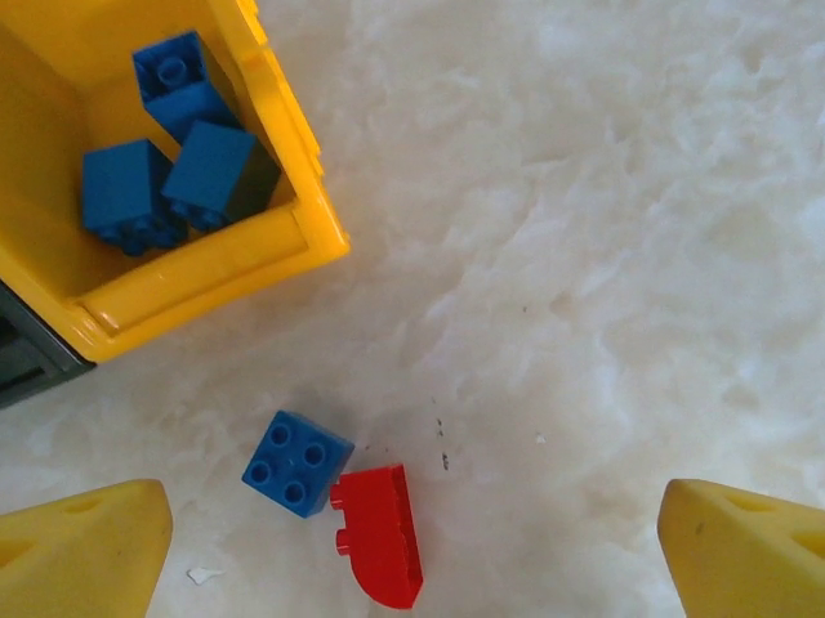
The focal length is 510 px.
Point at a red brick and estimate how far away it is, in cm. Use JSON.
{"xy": [377, 534], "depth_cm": 17.8}
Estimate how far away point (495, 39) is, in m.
0.257
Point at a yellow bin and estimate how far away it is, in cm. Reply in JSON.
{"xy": [206, 277], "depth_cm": 20.4}
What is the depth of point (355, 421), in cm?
22.0
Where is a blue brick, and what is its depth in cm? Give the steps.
Location: (298, 460)
Edges: (277, 503), (317, 426)
Size in the image = √((317 − 277)² + (503 − 426)²) = 87 px
Actual size ≈ 3.3 cm
Distance = focal length × actual size ÷ size in the image = 510 × 3.3 ÷ 87 = 19.3 cm
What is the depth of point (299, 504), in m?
0.192
